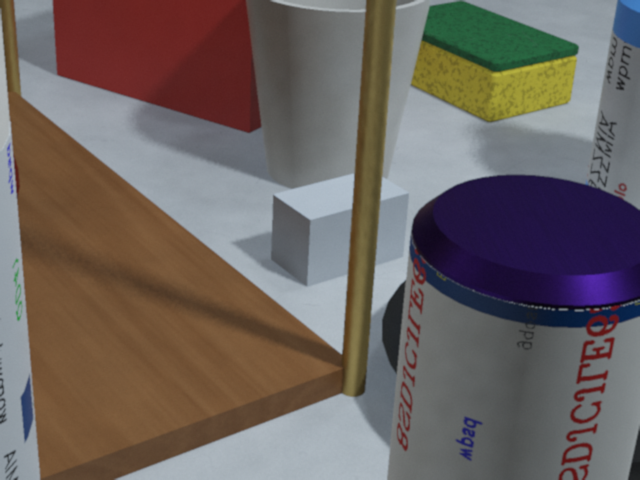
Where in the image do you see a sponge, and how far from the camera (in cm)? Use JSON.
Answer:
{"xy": [492, 63], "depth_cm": 62.6}

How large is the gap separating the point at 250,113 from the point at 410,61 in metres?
0.111

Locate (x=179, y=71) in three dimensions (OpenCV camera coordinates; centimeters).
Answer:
(-7.6, -9.2, 62.1)

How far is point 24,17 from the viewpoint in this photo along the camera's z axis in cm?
77.3

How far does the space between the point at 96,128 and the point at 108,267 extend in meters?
0.172

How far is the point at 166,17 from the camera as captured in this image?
61.2 cm

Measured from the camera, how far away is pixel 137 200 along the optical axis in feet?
1.671

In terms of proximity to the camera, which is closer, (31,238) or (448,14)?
(31,238)

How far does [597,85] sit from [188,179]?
0.287 m

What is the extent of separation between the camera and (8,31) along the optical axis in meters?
0.604

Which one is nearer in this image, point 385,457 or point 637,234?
point 637,234

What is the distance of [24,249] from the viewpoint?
0.464m

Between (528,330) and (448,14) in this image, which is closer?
(528,330)

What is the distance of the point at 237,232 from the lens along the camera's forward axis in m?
0.510

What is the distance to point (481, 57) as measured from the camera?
2.075 ft

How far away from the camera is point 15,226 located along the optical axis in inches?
8.80

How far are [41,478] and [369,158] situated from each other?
140 millimetres

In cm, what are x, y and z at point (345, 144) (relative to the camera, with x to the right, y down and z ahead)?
(1.2, -4.4, 53.2)
